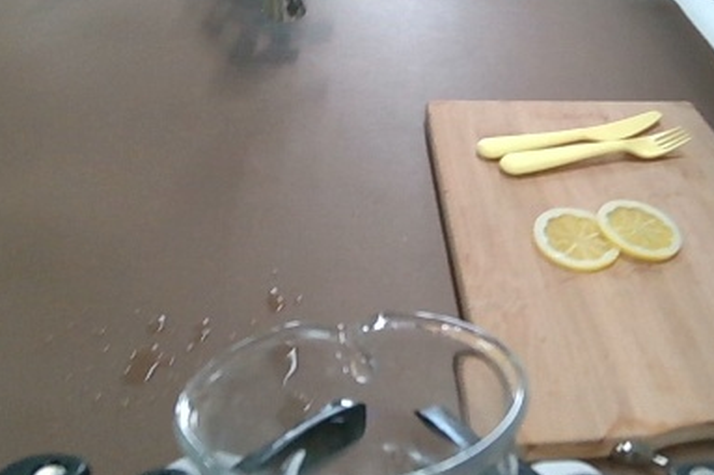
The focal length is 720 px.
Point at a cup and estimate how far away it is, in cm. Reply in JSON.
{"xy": [351, 453], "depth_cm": 14.6}
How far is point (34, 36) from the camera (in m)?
0.70
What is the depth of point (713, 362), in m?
0.40
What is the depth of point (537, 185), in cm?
52.4
